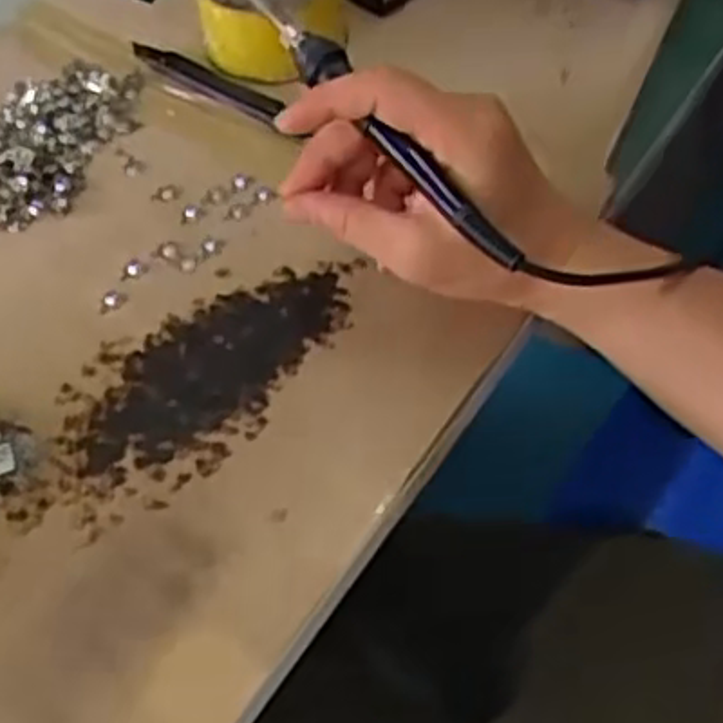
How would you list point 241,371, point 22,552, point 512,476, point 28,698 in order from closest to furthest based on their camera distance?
point 28,698 → point 22,552 → point 241,371 → point 512,476

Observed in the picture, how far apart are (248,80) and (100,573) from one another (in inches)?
12.94

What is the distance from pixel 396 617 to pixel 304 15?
0.37 meters

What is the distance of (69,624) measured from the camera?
440 mm

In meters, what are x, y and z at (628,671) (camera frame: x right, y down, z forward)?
(0.139, 0.161, 0.564)

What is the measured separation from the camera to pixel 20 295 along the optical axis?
0.55m

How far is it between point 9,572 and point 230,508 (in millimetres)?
97

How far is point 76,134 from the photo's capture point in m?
0.62

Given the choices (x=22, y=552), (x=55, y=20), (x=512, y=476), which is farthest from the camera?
(x=512, y=476)

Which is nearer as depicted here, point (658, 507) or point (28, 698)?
point (28, 698)

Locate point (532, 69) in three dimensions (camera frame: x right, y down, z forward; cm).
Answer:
(10.0, -17.1, 63.7)

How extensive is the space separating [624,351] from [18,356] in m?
0.29

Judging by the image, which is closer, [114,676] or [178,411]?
[114,676]

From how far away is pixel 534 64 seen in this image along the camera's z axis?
0.64 meters

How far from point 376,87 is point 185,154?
186 mm

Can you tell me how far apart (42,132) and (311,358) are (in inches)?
9.03

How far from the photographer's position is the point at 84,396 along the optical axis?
51.0 cm

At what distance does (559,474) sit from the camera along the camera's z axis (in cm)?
76.8

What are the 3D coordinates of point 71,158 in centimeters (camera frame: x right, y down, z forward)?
(-16.5, -11.5, 61.1)

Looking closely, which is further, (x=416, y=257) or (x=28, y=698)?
(x=416, y=257)

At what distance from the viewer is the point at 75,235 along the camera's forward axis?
1.884 feet

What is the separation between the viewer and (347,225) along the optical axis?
48.5 cm

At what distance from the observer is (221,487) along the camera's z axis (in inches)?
18.72
